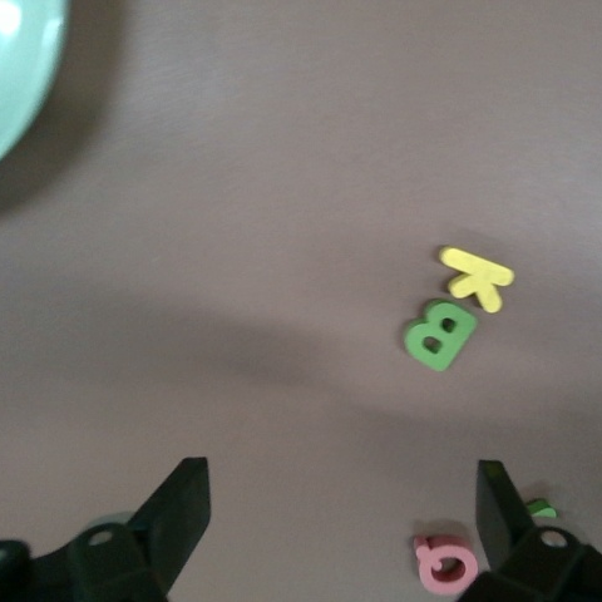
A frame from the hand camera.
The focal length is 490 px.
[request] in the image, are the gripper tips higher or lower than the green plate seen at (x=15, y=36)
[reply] In the image, the gripper tips appear lower than the green plate seen at (x=15, y=36).
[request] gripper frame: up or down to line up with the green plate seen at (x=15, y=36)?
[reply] It's up in the gripper's frame.
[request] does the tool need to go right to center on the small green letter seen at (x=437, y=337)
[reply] Yep.
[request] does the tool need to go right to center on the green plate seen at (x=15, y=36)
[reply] Nope.
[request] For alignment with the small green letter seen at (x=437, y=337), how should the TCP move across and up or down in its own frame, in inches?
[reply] Shift 1.6 inches right and 1.7 inches up.
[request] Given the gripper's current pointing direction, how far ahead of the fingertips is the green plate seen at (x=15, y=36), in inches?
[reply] 1.4 inches more.
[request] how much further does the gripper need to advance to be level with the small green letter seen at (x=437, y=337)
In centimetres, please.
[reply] Roughly 6.5 centimetres.
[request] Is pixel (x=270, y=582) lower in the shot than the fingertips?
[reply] Yep.
